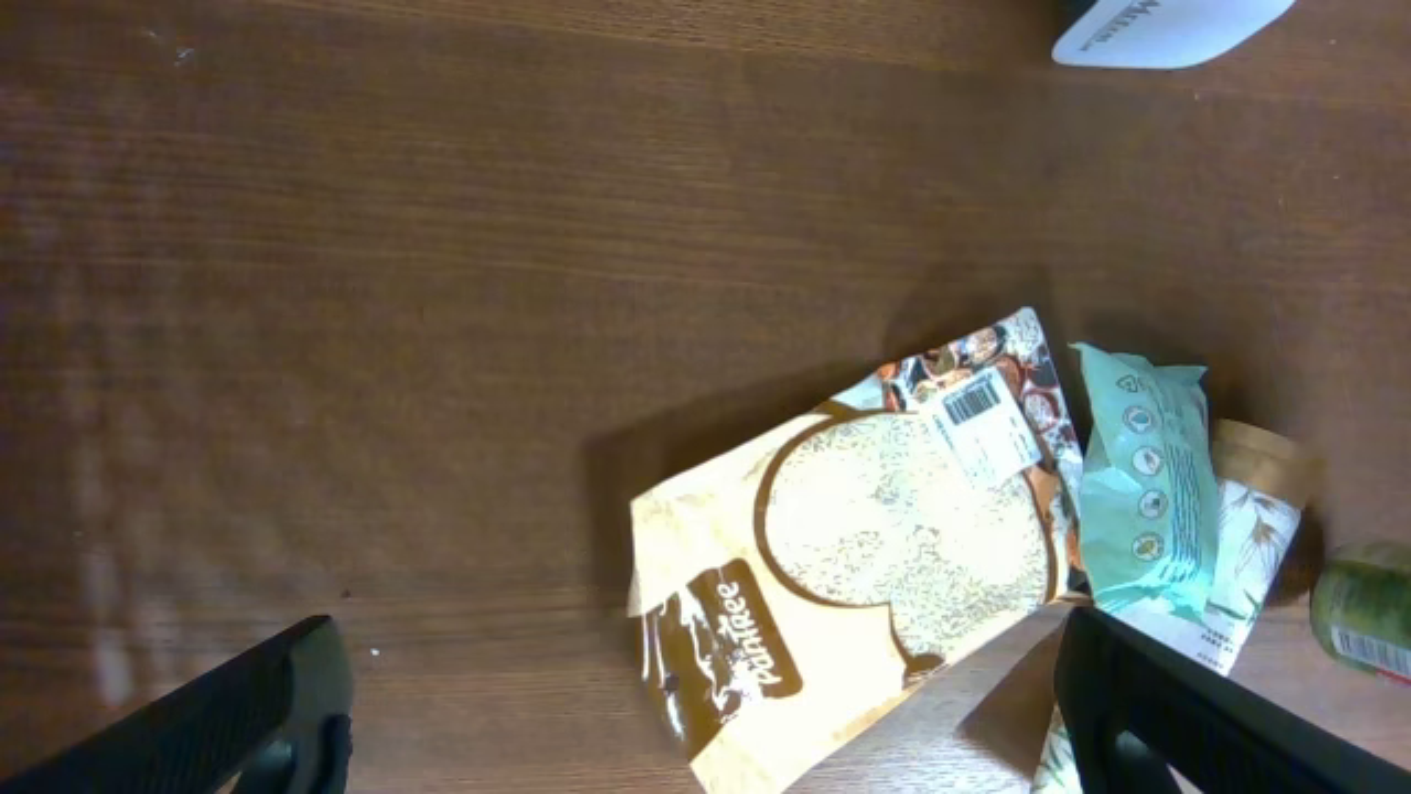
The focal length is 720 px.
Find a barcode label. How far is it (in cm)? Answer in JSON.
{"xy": [973, 400], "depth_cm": 33.2}
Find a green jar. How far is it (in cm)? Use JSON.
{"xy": [1363, 583], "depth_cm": 34.8}
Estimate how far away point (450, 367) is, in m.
0.311
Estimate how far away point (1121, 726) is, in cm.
8.1
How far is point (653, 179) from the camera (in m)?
0.320
